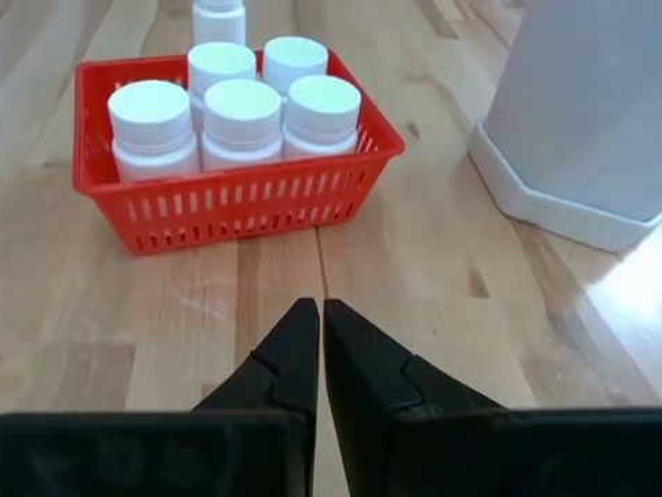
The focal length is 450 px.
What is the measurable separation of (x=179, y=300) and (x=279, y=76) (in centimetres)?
12.6

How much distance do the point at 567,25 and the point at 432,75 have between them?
19.0 cm

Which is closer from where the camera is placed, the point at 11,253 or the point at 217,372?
the point at 217,372

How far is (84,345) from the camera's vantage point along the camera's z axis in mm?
189

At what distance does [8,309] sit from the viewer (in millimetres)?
194

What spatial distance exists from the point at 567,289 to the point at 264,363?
0.23 metres

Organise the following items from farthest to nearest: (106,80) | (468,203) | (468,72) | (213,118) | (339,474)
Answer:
(468,72) → (468,203) → (106,80) → (213,118) → (339,474)

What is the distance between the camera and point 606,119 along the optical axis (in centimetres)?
22.7

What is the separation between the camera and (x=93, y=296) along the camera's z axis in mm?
206

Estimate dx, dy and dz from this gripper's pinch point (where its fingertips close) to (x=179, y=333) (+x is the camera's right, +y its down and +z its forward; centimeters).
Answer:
(-6.9, 2.1, 9.2)

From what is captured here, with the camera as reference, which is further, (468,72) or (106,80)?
(468,72)

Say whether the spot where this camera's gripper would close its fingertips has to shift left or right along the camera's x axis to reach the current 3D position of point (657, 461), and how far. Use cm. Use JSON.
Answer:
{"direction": "right", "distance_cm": 2.6}

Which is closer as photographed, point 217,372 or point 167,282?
point 217,372

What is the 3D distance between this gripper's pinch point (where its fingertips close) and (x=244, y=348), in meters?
0.10

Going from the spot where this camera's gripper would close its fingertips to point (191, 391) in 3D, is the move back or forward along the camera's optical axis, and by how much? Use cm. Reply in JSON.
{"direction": "forward", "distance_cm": 7.5}

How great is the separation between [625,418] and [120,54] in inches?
16.54

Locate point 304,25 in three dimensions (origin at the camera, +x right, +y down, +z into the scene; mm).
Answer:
(-28, -221, 443)

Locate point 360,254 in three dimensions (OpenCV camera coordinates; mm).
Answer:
(16, 3, 252)

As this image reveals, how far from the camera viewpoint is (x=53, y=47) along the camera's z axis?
35.5 cm

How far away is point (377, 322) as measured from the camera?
0.734 feet

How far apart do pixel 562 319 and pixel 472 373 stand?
6.5cm

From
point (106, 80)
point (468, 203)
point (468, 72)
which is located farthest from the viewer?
point (468, 72)

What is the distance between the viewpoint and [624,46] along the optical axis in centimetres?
20.8

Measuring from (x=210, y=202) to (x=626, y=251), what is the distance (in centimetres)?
24.7

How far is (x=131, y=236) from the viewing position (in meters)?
0.21

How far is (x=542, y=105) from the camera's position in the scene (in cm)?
25.3

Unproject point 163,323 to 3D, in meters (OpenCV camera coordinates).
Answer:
(-0.078, 0.035, 0.203)
